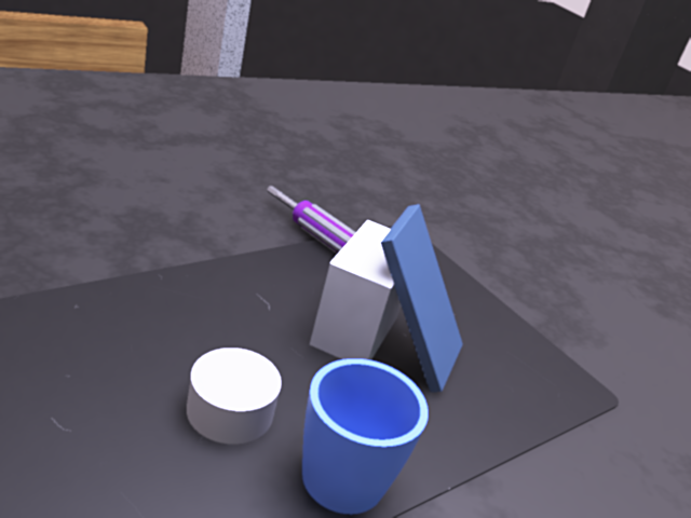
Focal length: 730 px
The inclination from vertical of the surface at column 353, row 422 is 9°.
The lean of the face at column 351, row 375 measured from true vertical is 3°.
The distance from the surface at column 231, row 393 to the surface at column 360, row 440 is 2.9 inches.
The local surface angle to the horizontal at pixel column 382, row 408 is 84°.
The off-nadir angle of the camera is 58°.
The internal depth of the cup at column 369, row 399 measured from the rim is 1.8 inches.
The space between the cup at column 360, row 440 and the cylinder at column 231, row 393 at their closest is 0.8 inches.
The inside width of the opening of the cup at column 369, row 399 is 1.8 inches.
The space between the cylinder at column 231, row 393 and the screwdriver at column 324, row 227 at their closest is 5.3 inches.
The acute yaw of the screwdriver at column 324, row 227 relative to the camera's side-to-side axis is 44°.
